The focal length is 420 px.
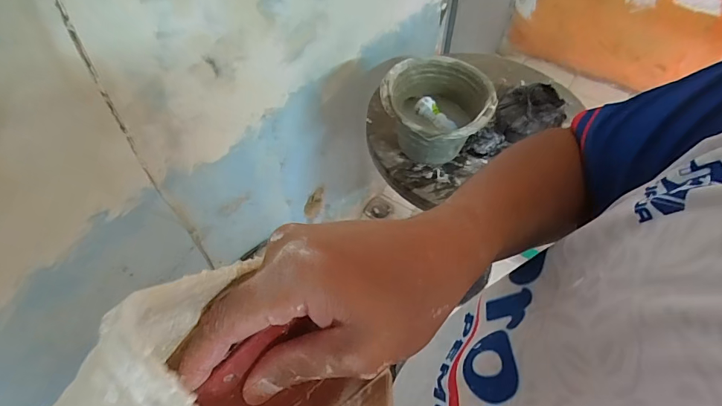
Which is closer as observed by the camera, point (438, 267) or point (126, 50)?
point (438, 267)

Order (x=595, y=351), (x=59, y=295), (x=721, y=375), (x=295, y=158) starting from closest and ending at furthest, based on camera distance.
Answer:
(x=721, y=375) < (x=595, y=351) < (x=59, y=295) < (x=295, y=158)

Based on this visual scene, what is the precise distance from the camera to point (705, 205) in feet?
0.61

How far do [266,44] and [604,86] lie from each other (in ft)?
6.46

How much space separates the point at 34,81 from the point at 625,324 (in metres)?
0.72

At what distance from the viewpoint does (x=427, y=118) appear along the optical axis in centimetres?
99.5

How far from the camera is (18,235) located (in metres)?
0.68

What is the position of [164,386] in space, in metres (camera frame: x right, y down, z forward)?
(-0.046, 0.043, 0.100)

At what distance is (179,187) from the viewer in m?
0.89

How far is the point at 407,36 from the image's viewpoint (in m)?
1.50

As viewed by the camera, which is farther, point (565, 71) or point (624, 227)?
point (565, 71)

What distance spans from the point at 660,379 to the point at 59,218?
838mm

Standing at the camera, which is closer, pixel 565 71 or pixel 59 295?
pixel 59 295

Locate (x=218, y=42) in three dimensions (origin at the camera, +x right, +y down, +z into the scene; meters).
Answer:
(-0.264, -0.299, 0.791)

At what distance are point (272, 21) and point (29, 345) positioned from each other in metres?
0.76

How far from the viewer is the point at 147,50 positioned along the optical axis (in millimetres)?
686

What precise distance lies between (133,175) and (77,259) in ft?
0.59

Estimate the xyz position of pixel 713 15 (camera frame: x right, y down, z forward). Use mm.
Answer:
(1548, -822, 1777)

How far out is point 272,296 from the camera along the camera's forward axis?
0.17 m

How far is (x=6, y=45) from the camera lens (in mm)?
535

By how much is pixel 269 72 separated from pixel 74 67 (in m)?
0.42

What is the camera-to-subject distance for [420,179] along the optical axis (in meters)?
0.98

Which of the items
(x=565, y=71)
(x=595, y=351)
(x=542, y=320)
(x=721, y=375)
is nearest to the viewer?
(x=721, y=375)
